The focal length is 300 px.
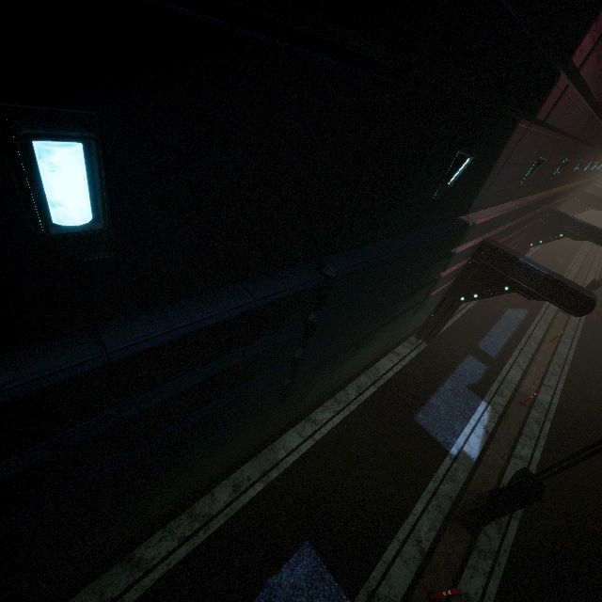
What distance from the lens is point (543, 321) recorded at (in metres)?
17.5

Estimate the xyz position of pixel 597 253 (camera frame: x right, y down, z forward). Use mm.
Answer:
(32074, -5134, 32531)

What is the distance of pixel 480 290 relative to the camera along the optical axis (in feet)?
36.2

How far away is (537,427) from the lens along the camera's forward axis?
36.5 feet

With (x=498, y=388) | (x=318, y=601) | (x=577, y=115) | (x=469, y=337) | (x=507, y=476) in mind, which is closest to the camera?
(x=318, y=601)

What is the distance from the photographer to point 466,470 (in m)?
9.09

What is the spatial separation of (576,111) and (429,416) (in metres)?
9.70

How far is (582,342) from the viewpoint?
1681cm

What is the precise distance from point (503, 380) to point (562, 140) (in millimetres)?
9092

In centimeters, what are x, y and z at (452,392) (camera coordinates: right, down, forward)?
(574, 346, 1137)

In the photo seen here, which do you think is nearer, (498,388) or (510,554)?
(510,554)

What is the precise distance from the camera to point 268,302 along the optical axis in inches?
140

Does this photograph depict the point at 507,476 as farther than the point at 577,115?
Yes

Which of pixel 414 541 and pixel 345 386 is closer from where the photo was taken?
pixel 414 541

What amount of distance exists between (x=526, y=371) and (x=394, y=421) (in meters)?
8.15

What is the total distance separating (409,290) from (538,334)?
13.3 metres

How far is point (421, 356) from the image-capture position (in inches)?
492

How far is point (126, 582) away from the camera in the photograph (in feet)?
18.3

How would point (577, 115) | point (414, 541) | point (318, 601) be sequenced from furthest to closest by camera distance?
1. point (577, 115)
2. point (414, 541)
3. point (318, 601)

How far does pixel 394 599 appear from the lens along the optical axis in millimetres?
6398

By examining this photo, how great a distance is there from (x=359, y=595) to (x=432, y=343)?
9387 mm

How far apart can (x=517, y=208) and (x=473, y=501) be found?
9927mm

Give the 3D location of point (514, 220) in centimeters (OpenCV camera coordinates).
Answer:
(940, -353, 1322)
